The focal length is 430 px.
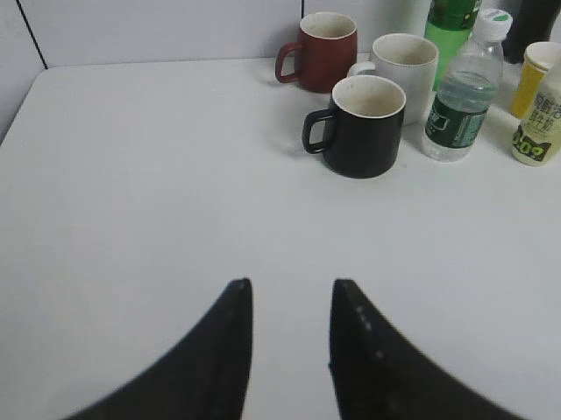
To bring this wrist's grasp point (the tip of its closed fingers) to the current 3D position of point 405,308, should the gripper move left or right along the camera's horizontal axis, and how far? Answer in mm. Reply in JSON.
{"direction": "right", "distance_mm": 109}

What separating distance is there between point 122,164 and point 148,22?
0.248 meters

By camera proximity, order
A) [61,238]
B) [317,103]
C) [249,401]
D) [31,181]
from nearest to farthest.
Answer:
[249,401], [61,238], [31,181], [317,103]

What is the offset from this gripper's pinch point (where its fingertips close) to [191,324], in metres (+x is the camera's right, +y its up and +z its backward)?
(-0.080, -0.076, -0.255)

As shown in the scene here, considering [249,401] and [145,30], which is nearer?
[249,401]

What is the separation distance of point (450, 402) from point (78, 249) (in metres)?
0.428

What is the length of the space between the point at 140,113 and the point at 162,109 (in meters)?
0.029

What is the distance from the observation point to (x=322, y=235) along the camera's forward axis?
1.453 ft

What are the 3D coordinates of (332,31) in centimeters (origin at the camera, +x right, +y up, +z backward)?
(7.5, 23.7, -62.6)

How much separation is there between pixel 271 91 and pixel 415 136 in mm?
213

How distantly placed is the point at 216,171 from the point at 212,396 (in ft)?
1.478

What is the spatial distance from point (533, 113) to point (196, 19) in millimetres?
467

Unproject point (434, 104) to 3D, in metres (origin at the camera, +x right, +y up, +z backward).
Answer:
(0.178, 0.105, -0.503)

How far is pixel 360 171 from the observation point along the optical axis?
1.610 ft

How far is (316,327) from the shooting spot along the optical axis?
373 millimetres

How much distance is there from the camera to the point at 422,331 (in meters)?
0.372

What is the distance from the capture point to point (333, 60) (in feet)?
1.914

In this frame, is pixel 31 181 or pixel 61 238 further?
pixel 31 181

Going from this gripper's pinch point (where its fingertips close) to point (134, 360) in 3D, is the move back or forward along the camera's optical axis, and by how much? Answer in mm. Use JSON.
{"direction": "forward", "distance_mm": 233}

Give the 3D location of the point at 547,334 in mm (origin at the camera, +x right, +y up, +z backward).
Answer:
(227, -119, -371)

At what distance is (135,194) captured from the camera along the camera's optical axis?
0.480m

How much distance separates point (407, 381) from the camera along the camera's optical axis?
0.071 meters

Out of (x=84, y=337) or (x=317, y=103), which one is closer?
(x=84, y=337)

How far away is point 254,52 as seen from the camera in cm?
68.9

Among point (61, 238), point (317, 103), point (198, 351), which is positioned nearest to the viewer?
point (198, 351)

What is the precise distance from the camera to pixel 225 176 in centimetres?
50.2

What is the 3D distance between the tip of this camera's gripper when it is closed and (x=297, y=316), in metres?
0.270
